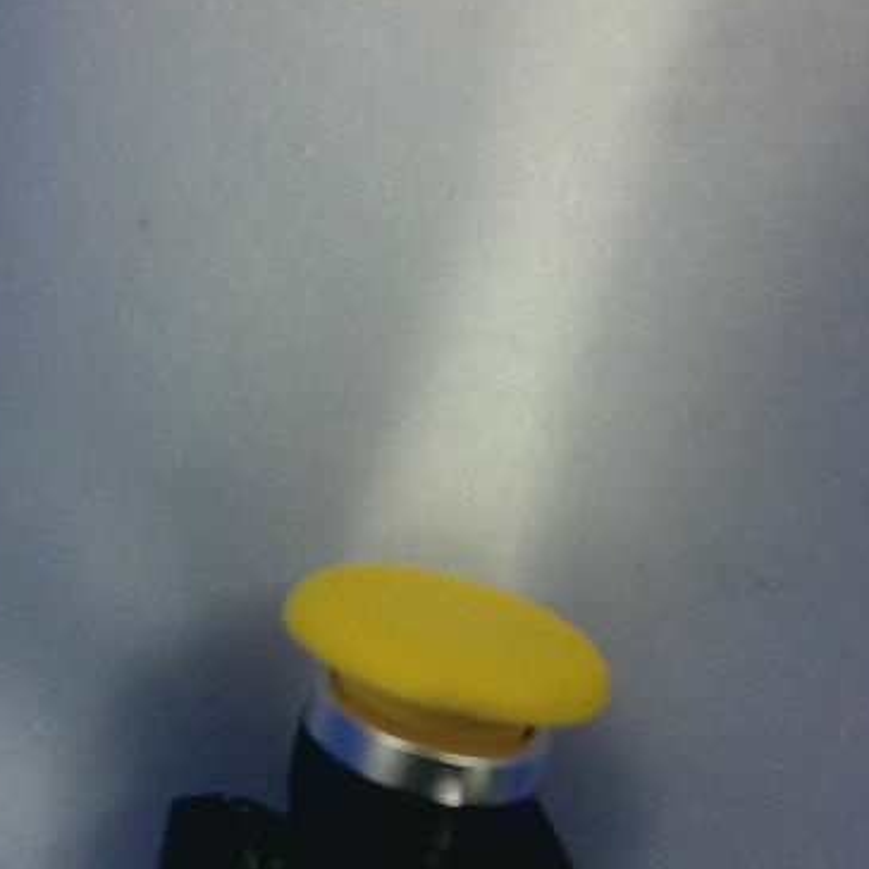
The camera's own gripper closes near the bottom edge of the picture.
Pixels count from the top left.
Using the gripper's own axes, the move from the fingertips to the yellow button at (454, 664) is 0.5 in right, 1.3 in up and 0.5 in back.
